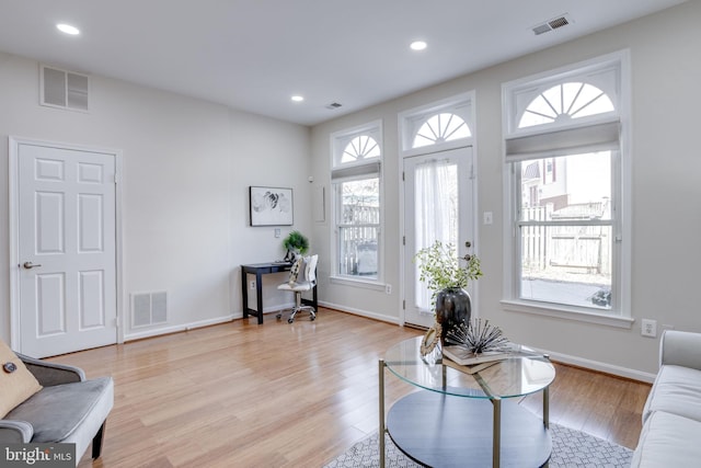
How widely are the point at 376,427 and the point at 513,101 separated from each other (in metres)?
3.10

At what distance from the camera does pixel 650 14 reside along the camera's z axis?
2.78 m

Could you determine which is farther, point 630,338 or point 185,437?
point 630,338

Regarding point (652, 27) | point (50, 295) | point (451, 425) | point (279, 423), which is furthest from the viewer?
point (50, 295)

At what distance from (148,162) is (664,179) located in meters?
4.78

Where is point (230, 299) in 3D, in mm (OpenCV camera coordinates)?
(-1565, 858, 4875)

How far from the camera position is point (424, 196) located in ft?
14.1

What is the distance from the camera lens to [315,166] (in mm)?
5703

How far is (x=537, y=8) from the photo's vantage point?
2.68 meters

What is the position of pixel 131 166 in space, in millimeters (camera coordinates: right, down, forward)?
(-2360, -733, 4035)

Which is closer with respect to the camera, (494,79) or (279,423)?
(279,423)

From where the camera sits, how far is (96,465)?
1.91 meters

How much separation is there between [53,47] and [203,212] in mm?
2053

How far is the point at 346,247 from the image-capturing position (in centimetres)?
540

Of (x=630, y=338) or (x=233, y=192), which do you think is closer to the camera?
(x=630, y=338)

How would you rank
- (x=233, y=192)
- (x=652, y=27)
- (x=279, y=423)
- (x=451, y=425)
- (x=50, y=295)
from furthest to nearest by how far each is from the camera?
1. (x=233, y=192)
2. (x=50, y=295)
3. (x=652, y=27)
4. (x=279, y=423)
5. (x=451, y=425)

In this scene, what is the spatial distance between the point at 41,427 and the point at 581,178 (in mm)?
3844

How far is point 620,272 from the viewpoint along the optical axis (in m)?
2.98

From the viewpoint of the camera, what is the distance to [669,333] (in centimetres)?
213

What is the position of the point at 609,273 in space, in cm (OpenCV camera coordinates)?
(212, 32, 306)

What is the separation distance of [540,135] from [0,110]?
15.7 ft

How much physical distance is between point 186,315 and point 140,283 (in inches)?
25.8

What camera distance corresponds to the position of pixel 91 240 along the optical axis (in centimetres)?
377
